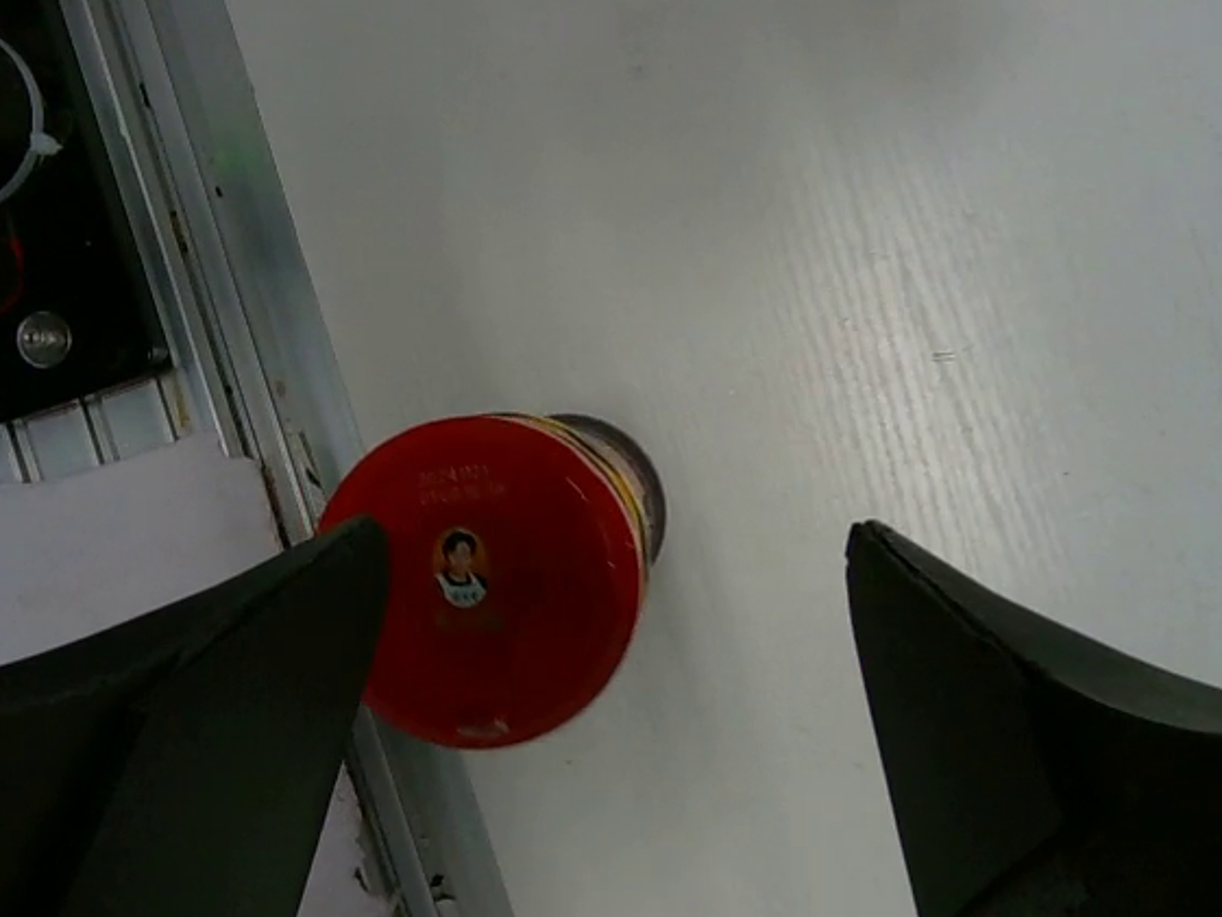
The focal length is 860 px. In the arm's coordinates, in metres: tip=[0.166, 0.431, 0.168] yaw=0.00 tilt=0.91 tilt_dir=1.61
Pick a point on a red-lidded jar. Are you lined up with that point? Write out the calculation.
Red-lidded jar: at (523, 521)
Spot straight below the gripper: (621, 532)
Gap right in the picture ≈ -0.018 m
Gap up in the picture ≈ 0.002 m
Picture right, in the arm's axes = (cos(yaw), sin(yaw)) = (cos(0.00), sin(0.00)) = (1.000, 0.000)
Picture up, in the arm's axes = (-sin(yaw), cos(yaw)) = (0.000, 1.000)
Move = gap right × picture right + gap up × picture up = -0.018 × (1.000, 0.000) + 0.002 × (0.000, 1.000) = (-0.018, 0.002) m
Target = tip + move = (0.166, 0.431) + (-0.018, 0.002) = (0.148, 0.433) m
Length of the move = √((-0.018)² + 0.002²) = 0.018 m
Lined up (within 0.02 m)? 0.018 < 0.02, so yes
